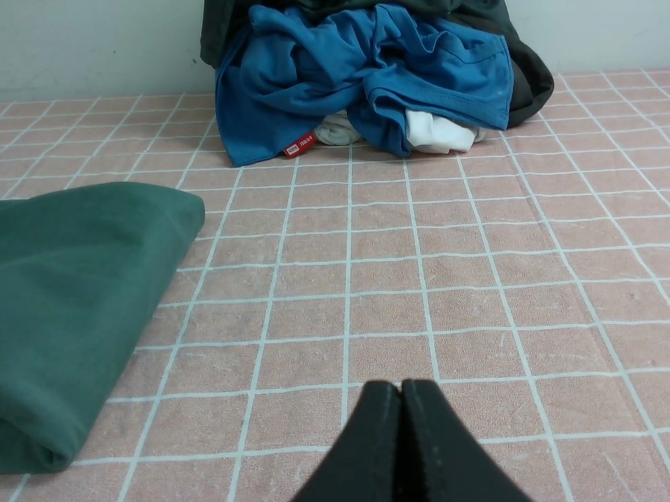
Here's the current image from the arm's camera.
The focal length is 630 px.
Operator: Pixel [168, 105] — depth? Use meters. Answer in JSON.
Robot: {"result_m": 0.728}
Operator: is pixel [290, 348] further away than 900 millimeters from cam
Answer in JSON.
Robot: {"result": false}
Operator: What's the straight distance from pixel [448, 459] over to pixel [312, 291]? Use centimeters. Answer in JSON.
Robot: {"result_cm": 33.2}
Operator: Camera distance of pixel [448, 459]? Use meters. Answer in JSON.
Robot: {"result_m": 0.084}
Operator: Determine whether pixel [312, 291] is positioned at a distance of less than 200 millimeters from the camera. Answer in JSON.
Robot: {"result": false}
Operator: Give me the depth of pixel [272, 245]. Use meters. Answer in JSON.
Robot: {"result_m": 0.465}
